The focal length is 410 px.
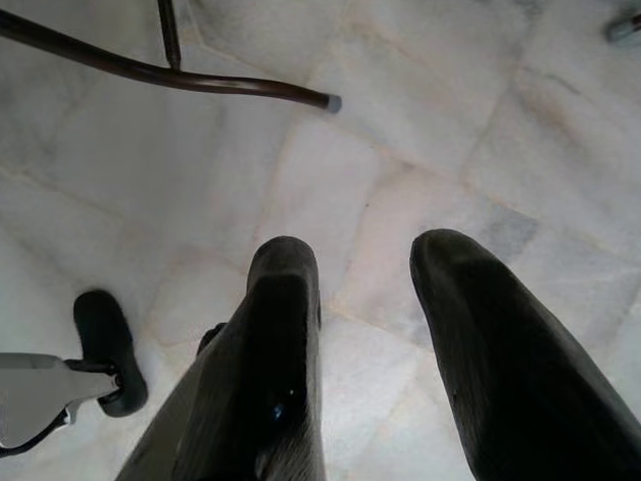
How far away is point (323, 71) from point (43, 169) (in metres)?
0.46

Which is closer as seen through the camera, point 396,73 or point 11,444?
point 11,444

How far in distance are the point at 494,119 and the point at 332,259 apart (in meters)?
0.33

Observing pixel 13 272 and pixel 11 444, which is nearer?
pixel 11 444

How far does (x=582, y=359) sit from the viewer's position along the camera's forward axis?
0.06 metres

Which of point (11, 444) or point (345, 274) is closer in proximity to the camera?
point (11, 444)

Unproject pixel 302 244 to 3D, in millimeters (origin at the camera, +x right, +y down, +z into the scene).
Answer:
(-4, 1, 101)

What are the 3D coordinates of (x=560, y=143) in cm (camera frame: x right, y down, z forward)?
(37.1, -15.0, 63.6)

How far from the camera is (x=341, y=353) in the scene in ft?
2.08

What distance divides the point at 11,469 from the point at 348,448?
50.9 cm

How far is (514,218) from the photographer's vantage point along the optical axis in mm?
639

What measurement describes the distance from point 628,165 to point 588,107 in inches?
4.31

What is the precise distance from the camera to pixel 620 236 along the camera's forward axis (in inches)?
25.37

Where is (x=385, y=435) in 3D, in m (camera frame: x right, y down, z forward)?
(0.100, 0.300, 0.637)

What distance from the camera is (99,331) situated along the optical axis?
59.4 cm

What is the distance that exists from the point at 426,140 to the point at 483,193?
120 millimetres

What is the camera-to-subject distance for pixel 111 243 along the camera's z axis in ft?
2.08

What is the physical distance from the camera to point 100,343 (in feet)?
1.95

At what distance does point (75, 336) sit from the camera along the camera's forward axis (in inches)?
24.78

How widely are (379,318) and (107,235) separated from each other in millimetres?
436

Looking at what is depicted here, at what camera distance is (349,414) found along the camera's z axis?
2.088 ft
